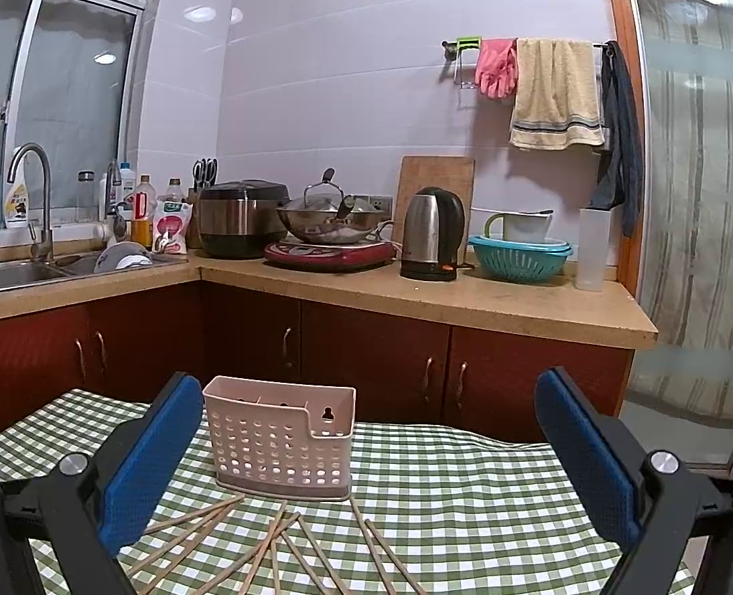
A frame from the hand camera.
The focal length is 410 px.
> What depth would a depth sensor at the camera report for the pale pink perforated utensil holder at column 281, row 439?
Roughly 47.5 centimeters.
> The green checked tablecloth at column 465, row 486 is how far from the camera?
The depth is 53.3 centimeters.
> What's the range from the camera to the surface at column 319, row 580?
The camera is 35.9 centimeters from the surface at column 319, row 580.
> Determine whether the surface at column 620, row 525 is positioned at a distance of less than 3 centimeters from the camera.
no
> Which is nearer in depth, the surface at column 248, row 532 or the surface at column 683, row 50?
The surface at column 248, row 532 sits closer.
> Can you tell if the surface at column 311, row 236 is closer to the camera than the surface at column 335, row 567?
no
